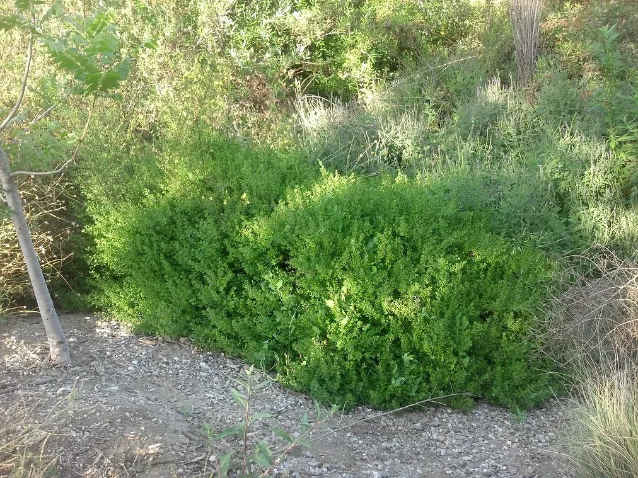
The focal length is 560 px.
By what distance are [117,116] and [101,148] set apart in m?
0.40

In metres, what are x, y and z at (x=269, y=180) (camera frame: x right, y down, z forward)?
(-0.38, -0.45, 4.34)

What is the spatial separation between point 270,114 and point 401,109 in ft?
5.10

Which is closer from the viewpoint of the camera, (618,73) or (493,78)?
(618,73)

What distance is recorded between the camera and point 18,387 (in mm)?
3350

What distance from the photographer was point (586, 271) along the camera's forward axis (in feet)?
13.4

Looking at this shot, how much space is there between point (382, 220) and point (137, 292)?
2069 millimetres

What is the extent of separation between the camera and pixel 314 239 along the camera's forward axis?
12.5 ft

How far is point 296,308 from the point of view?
13.0 ft

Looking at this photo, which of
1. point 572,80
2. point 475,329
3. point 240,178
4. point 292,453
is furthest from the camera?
point 572,80

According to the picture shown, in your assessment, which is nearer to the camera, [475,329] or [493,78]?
[475,329]

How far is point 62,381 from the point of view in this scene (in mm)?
3482

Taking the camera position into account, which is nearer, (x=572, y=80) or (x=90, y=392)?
(x=90, y=392)

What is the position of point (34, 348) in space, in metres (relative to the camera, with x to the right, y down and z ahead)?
(-1.95, 0.75, 3.87)

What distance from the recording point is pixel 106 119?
4.81 m

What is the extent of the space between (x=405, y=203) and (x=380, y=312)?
81 centimetres

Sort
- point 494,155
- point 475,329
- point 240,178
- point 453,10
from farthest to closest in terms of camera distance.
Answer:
point 453,10, point 494,155, point 240,178, point 475,329

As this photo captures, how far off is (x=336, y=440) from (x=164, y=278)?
1.90m

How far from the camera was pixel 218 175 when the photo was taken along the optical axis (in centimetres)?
441

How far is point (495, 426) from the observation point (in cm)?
372

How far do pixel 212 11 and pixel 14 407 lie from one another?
520 cm

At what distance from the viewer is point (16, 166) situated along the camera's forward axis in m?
3.92

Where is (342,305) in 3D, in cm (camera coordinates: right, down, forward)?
(15, 45, 380)
